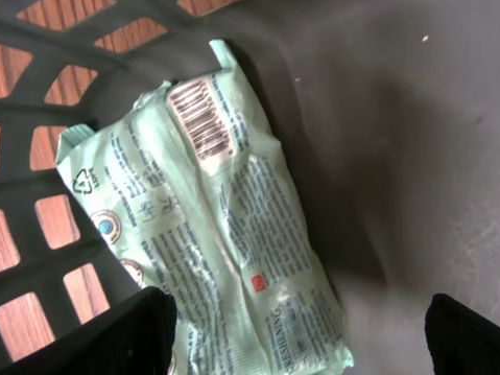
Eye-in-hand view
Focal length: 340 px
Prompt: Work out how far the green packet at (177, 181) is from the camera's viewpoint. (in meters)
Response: 0.116 m.

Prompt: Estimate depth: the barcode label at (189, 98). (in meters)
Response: 0.110 m.

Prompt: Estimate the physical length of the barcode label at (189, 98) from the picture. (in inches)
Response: 1.1 in.

